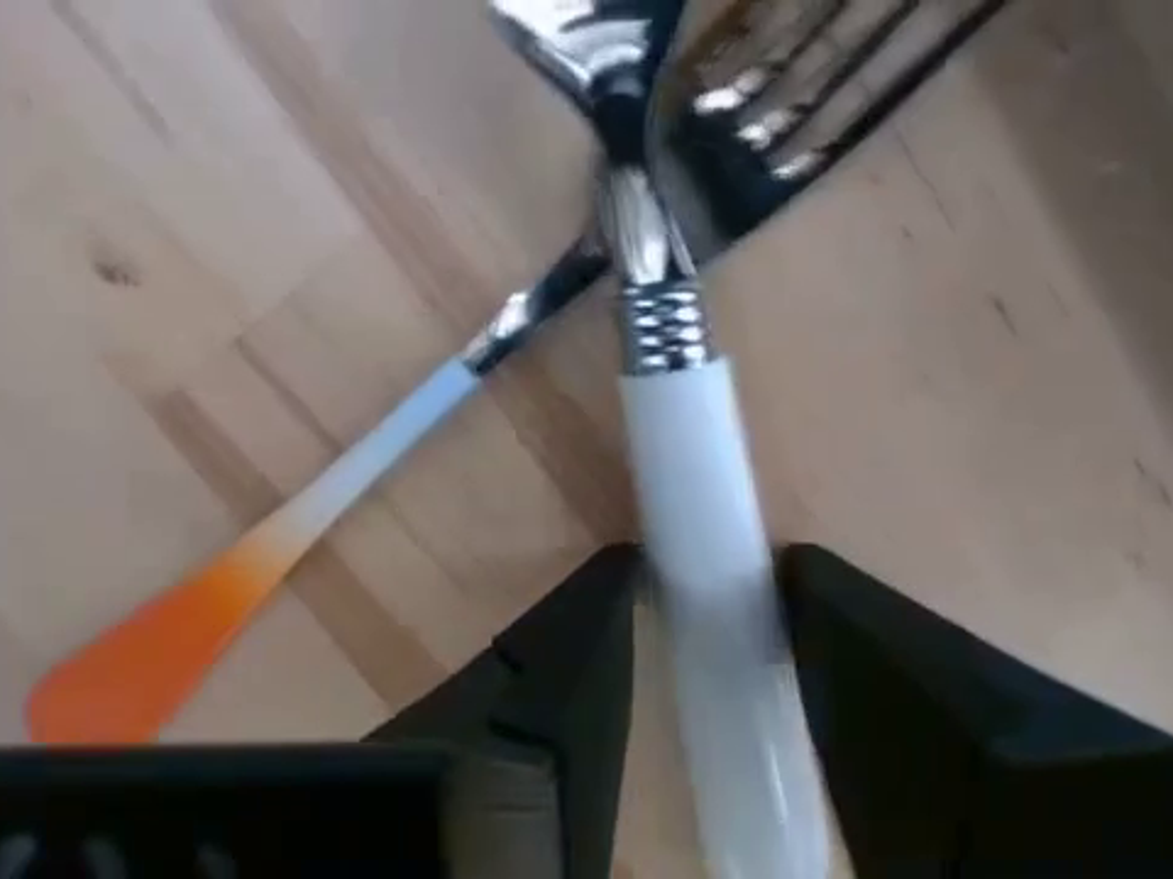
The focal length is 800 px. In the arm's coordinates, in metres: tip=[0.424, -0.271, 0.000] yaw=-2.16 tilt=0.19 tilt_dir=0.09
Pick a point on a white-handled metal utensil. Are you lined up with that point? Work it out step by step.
White-handled metal utensil: at (683, 526)
Spot straight below the gripper: (724, 577)
Error right in the picture ≈ -0.005 m
Error up in the picture ≈ 0.010 m
Picture right, in the arm's axes = (cos(yaw), sin(yaw)) = (cos(-2.16), sin(-2.16)) = (-0.556, -0.831)
Picture up, in the arm's axes = (-sin(yaw), cos(yaw)) = (0.831, -0.556)
Move = error right × picture right + error up × picture up = -0.005 × (-0.556, -0.831) + 0.010 × (0.831, -0.556) = (0.011, -0.001) m
New position = tip + move = (0.424, -0.271) + (0.011, -0.001) = (0.435, -0.272) m
Length of the move = √(0.011² + (-0.001)²) = 0.011 m
Lined up (within 0.02 m)? 0.011 < 0.02, so yes
